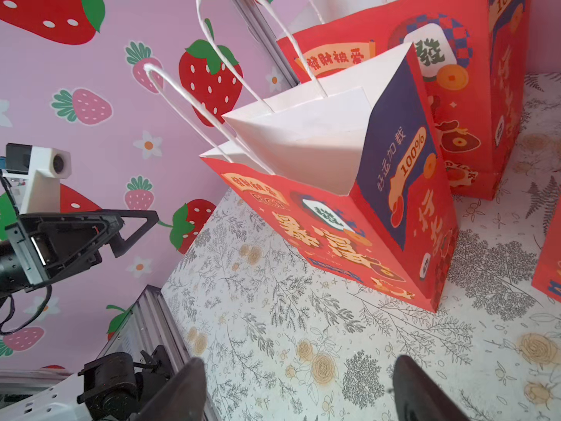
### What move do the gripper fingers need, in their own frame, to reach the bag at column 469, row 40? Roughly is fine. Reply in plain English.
Along the gripper's own axes, the bag at column 469, row 40 is offset from the fingertips by 13 centimeters right, 12 centimeters up and 17 centimeters forward.

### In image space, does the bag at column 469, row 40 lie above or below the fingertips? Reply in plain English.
In the 2D image, the bag at column 469, row 40 is above the fingertips.

